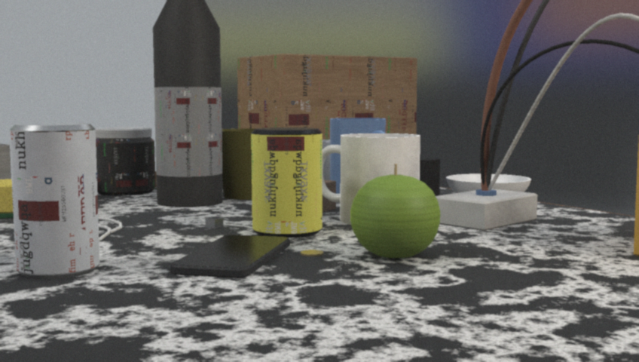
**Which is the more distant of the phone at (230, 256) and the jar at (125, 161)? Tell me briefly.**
That would be the jar.

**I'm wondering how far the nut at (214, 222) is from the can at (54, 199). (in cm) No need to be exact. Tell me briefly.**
The distance is about 26 centimeters.

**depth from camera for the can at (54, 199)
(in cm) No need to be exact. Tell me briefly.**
It's 60 centimeters away.

